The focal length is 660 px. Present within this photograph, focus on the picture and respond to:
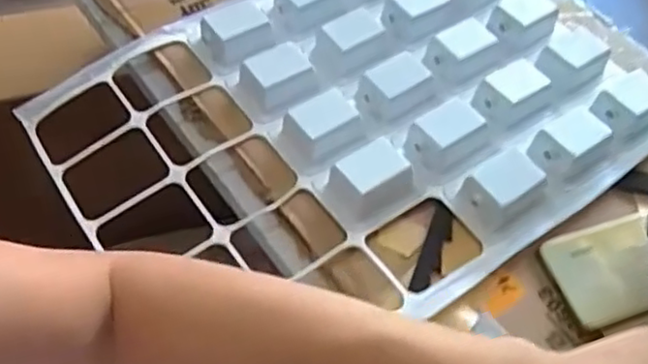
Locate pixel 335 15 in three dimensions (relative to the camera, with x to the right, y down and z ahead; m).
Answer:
(0.012, -0.160, 0.634)

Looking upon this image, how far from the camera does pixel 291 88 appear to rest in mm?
579

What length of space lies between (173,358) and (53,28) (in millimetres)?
708

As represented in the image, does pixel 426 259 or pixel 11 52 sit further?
pixel 11 52

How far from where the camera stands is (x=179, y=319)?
0.333 meters

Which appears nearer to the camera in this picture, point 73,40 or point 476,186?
point 476,186

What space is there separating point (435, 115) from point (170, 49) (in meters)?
0.254

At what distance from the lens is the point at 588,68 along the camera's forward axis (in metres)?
0.609

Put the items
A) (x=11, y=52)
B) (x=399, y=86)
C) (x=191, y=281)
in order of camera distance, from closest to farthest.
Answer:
(x=191, y=281), (x=399, y=86), (x=11, y=52)

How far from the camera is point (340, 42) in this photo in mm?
604

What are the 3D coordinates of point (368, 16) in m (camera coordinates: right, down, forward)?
(0.042, -0.155, 0.620)

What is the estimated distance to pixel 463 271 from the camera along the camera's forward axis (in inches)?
19.51

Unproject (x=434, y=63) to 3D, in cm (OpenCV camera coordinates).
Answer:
(10.2, -10.9, 60.3)

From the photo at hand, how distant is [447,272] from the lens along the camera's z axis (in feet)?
1.646

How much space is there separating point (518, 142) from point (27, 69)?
717 millimetres

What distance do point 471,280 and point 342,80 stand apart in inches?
8.65

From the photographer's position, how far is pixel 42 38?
3.003 feet

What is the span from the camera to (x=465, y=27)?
61.7 centimetres

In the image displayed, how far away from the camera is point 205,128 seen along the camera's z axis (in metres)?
0.593

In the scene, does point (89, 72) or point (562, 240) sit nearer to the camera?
point (562, 240)

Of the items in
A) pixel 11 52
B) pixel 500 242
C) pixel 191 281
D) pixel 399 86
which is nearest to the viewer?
pixel 191 281

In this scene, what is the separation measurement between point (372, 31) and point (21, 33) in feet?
1.807

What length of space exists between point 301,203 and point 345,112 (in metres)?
0.084
